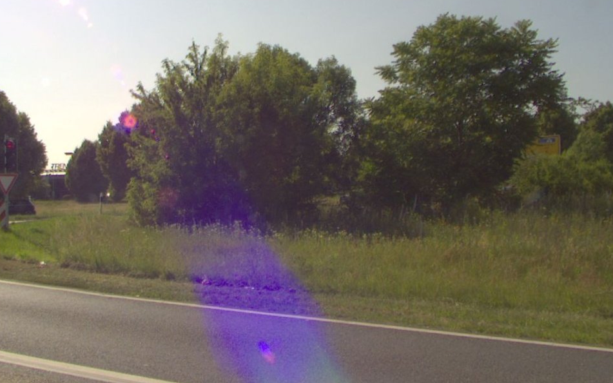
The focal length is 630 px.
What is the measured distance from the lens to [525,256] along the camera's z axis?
12.9 meters

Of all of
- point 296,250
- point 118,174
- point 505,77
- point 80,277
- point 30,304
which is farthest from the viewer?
point 118,174

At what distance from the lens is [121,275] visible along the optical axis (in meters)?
12.3

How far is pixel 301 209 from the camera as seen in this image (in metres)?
24.5

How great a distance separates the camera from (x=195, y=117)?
24289 millimetres

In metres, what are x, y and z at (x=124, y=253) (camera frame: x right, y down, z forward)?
(-4.42, 1.47, 14.93)

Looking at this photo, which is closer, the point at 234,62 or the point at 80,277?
the point at 80,277

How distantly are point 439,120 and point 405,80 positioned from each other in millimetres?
5593

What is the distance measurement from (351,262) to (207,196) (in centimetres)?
1110

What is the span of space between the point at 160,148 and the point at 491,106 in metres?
19.6

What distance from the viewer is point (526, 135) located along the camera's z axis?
31789 millimetres

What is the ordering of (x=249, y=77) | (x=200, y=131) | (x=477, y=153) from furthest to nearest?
(x=477, y=153)
(x=200, y=131)
(x=249, y=77)

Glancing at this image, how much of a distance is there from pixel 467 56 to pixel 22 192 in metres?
33.9

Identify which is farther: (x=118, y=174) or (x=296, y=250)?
(x=118, y=174)

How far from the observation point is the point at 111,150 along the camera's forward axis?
5020 centimetres

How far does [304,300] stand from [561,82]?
88.2 feet

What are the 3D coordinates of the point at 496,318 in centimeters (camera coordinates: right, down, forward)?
(236, 157, 869)

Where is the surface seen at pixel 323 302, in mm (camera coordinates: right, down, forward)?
(231, 1566, 9491)

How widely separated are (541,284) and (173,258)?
7.46 metres

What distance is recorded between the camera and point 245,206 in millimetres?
22314

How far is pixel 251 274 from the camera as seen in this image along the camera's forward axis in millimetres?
11529

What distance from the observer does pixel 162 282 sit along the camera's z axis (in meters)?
11.3

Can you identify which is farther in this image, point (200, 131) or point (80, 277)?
point (200, 131)
